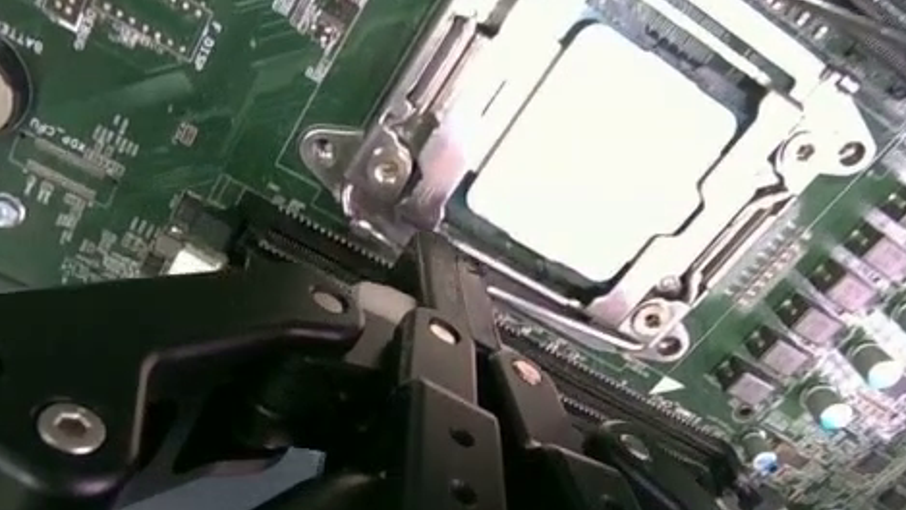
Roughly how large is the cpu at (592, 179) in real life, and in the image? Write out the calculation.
True size ≈ 4.4 cm
Endpoints: (539, 253), (675, 67)
Apparent size = √((675 − 539)² + (253 − 67)²) = 230 px
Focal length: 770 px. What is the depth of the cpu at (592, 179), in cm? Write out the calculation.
Distance from the camera = focal length × true size ÷ apparent size = 770 × 4.4 ÷ 230 = 14.7 cm
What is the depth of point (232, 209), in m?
0.16
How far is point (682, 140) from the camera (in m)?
0.15
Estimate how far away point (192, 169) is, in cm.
16.1
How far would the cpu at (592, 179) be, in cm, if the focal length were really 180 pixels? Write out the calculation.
Distance from the camera = focal length × true size ÷ apparent size = 180 × 4.4 ÷ 230 = 3.4 cm
